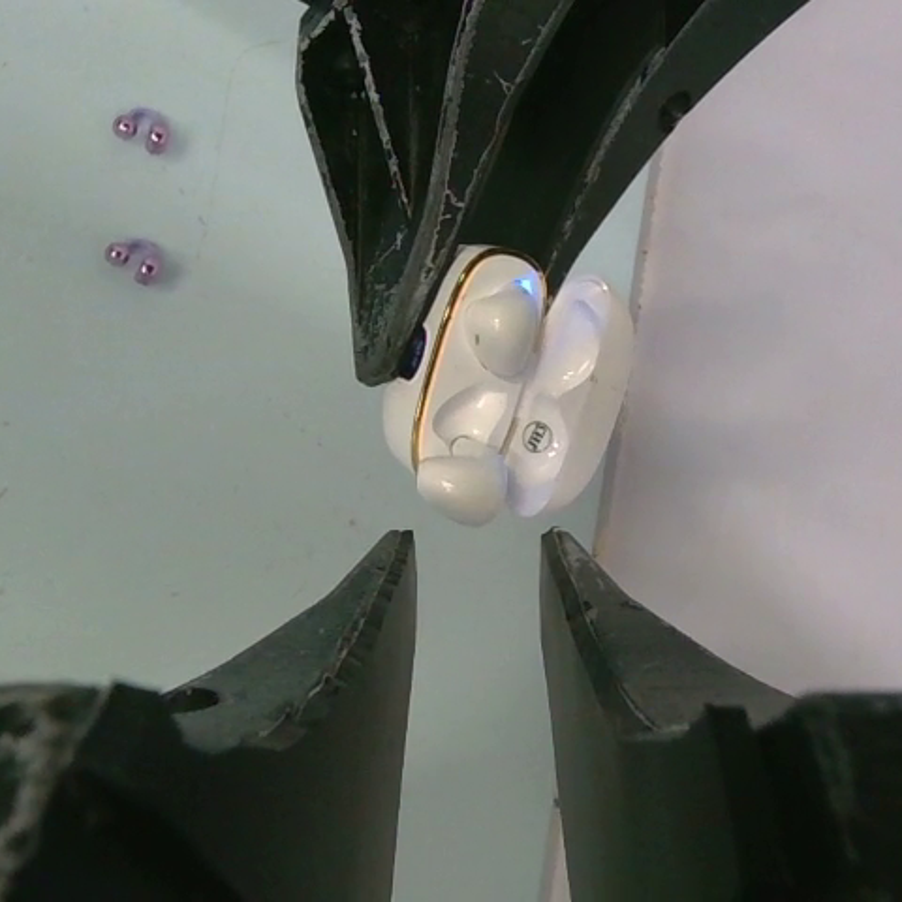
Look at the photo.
Question: From the gripper's fingertips, is the white charging case at (504, 408) at most 2 centimetres away in a straight line?
Answer: no

Question: Given the fingertips' 11 centimetres straight-line range, does the small white earbud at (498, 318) lie out of range?
Answer: no

